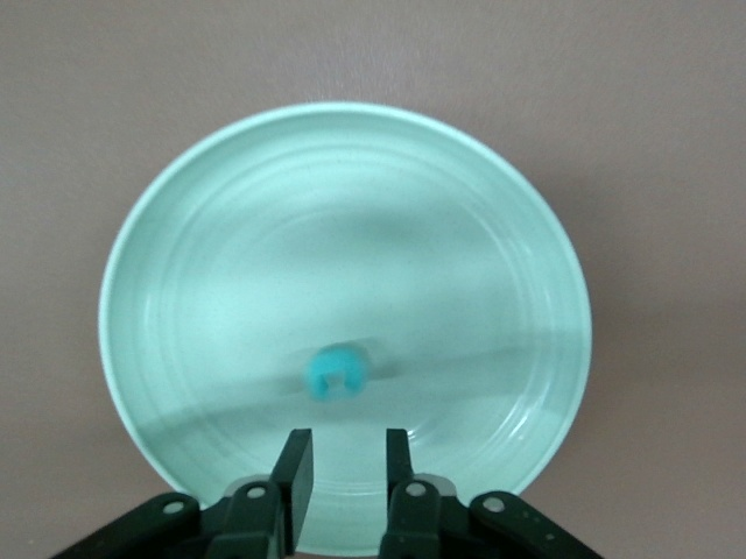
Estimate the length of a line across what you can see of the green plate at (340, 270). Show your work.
True span ≈ 19.1 cm
Edges: (121, 416), (562, 229)
Apparent span = √((562 - 121)² + (416 - 229)²) = 479 px
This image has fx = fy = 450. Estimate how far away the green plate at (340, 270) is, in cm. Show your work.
Depth = focal length × true span / apparent span = 450 × 19.1 / 479 = 17.9 cm
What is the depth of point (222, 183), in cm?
17.4
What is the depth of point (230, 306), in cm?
19.5
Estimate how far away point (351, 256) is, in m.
0.190
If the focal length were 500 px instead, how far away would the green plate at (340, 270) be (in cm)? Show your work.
Depth = focal length × true span / apparent span = 500 × 19.1 / 479 = 19.9 cm
